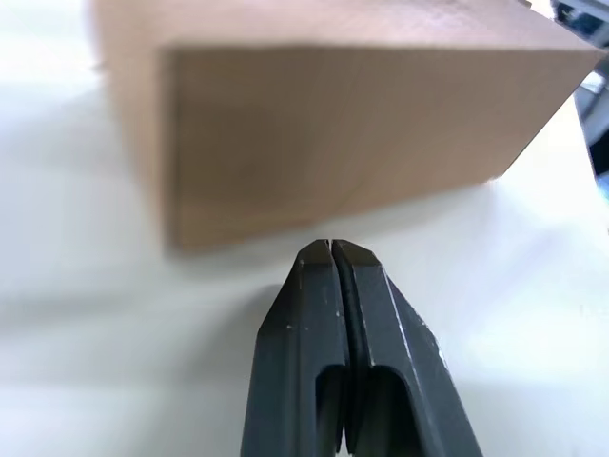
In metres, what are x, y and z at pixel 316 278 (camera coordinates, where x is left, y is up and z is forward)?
(-0.003, -0.009, 0.072)

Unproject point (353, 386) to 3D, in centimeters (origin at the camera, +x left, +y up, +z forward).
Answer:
(-0.8, -2.5, 6.0)

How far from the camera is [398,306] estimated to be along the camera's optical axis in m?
0.067

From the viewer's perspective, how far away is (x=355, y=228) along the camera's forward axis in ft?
0.400

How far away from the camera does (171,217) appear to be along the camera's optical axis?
0.281 ft

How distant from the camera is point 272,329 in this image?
6.4 cm

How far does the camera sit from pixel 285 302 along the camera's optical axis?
69 mm

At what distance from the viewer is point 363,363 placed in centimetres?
5.8

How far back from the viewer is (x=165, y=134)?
0.223 ft

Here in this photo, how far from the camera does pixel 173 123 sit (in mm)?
66

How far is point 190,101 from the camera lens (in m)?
0.063
